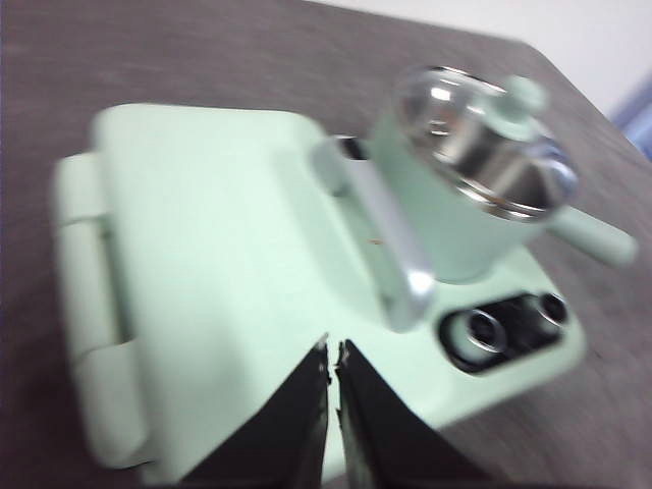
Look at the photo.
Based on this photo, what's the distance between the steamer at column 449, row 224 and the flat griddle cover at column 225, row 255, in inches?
Close to 6.1 in.
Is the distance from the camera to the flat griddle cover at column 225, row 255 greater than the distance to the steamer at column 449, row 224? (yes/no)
no
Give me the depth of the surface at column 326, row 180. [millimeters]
The surface at column 326, row 180 sits about 321 mm away.
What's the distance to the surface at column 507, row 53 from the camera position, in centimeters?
Looks like 92.0 cm.
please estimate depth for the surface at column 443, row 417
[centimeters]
Around 29.0 cm.
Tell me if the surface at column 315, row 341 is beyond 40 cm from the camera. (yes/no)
no
